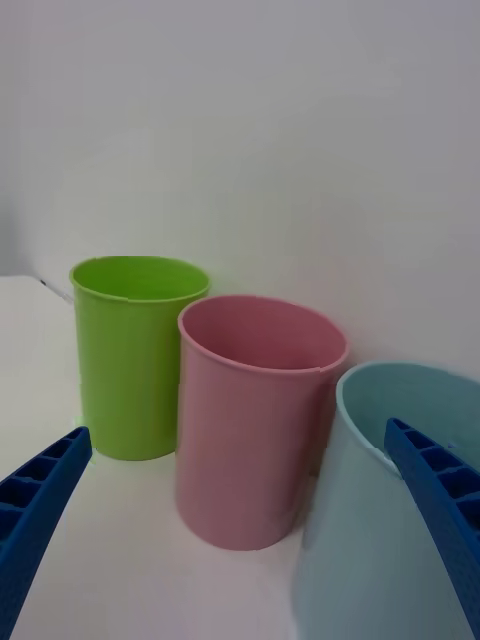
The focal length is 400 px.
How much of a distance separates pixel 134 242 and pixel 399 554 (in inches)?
22.77

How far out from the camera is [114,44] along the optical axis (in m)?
0.587

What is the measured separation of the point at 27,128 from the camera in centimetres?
83.5

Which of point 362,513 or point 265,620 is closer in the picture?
point 362,513

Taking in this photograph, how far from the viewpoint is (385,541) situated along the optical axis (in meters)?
0.245

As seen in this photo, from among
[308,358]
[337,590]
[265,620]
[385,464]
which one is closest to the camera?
[385,464]

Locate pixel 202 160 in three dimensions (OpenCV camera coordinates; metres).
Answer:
(-0.045, -0.218, 0.525)

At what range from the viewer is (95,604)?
0.337m

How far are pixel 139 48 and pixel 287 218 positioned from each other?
348mm

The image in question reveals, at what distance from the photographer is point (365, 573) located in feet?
0.866

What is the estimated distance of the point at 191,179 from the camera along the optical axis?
0.546 metres

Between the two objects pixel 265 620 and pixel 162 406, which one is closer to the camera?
pixel 265 620

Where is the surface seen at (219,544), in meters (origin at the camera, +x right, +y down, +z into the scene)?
(-0.017, 0.227, 0.400)

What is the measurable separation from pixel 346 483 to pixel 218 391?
12.1cm

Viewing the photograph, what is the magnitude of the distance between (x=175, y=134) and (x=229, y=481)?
1.494 ft

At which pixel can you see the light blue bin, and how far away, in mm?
(401, 521), 231 mm

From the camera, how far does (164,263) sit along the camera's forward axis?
54.1 cm

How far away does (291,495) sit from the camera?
0.389 meters

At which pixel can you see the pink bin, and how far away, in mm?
[254, 420], 329 mm
